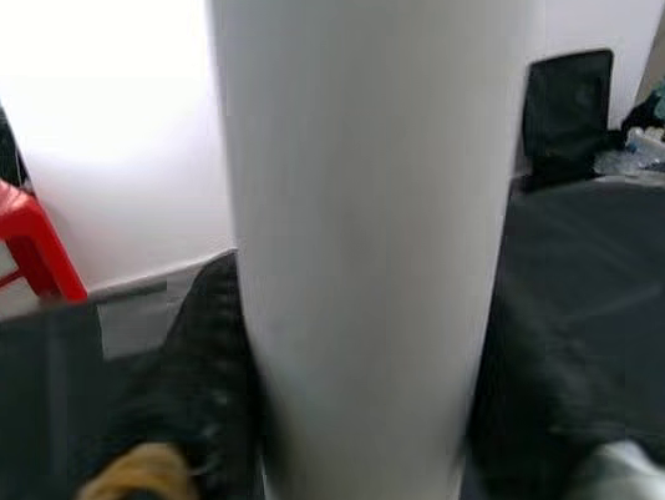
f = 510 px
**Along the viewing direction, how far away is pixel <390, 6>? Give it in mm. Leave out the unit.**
52

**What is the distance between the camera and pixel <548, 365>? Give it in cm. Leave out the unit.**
6.0

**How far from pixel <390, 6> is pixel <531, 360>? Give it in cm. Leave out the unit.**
4.4

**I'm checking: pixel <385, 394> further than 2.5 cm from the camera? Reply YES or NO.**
YES

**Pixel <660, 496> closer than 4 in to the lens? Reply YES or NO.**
YES

